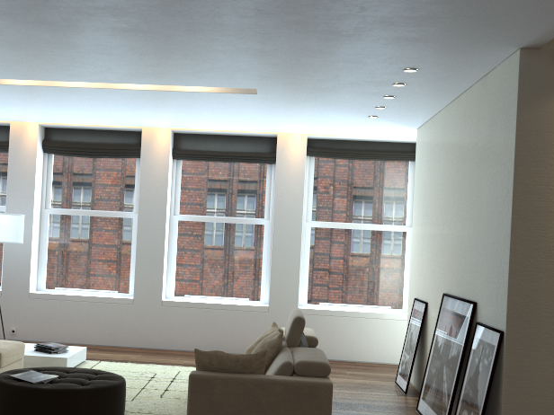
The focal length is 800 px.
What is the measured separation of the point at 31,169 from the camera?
1077 centimetres

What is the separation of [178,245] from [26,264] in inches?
83.0

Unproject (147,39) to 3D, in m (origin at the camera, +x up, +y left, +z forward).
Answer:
(1.25, 0.96, 5.95)

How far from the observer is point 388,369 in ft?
33.5

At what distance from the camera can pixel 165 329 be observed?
10.7 meters

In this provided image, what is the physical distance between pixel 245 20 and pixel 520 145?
2131mm

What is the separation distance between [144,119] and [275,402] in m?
5.40

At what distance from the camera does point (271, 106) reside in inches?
340

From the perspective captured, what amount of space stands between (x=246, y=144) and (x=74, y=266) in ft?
9.76

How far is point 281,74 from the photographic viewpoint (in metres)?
6.98

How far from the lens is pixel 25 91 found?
828 centimetres

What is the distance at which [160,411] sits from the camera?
22.1 ft

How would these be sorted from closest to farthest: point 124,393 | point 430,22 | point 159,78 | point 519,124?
point 430,22
point 519,124
point 124,393
point 159,78

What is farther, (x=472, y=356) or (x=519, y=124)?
(x=472, y=356)

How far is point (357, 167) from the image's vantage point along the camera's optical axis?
11174 millimetres

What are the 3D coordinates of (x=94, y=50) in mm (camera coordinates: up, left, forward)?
(1259, 1460, 6351)

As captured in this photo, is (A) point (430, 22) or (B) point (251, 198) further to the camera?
(B) point (251, 198)

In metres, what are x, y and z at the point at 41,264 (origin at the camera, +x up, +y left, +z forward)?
(-0.81, 3.32, 11.04)

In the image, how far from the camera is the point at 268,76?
7113 millimetres

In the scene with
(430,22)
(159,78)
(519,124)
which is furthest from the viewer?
(159,78)

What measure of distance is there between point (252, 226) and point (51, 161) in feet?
9.83

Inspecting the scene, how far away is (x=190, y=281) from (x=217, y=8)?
644 cm

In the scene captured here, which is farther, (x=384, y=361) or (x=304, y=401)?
(x=384, y=361)
